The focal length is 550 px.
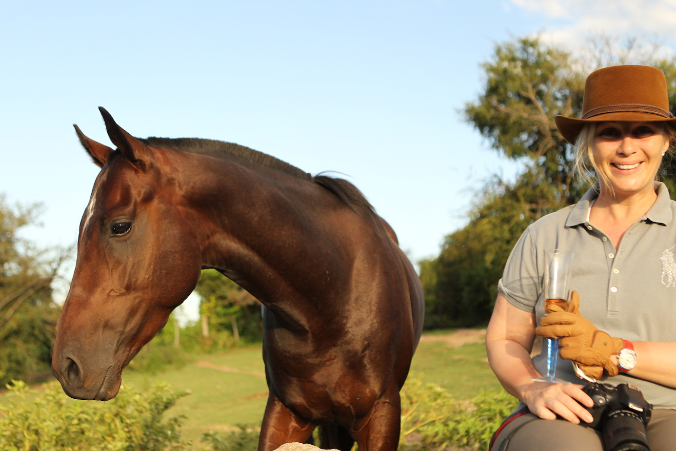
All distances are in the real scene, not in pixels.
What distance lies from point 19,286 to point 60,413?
41.5 feet

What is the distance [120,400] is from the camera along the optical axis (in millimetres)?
4710

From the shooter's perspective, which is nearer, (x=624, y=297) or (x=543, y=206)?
(x=624, y=297)

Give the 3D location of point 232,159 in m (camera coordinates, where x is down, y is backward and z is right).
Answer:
(-0.31, -2.60, -0.49)

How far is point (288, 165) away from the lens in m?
2.84

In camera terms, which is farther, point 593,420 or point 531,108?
point 531,108

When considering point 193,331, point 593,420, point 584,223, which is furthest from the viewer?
point 193,331

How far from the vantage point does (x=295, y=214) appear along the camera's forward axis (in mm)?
2555

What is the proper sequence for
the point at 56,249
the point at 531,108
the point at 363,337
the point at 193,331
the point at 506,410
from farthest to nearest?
the point at 193,331
the point at 531,108
the point at 56,249
the point at 506,410
the point at 363,337

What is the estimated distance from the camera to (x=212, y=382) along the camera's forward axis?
13958mm

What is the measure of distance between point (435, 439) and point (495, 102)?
16987mm

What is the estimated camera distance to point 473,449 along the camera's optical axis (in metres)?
4.24

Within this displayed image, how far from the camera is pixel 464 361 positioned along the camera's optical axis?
1344 centimetres

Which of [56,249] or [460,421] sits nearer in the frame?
[460,421]

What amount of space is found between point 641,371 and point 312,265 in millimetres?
1389

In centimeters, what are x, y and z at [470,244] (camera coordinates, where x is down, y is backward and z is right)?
(99, -2813, 681)

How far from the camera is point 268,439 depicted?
9.24ft

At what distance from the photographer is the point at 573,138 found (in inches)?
89.0

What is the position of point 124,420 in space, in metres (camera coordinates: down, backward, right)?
(1.58, -4.47, -1.73)

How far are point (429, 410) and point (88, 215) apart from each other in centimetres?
372

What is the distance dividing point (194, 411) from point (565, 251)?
9114 mm

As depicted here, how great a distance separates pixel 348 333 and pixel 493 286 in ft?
68.5

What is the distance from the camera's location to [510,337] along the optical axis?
6.95 ft
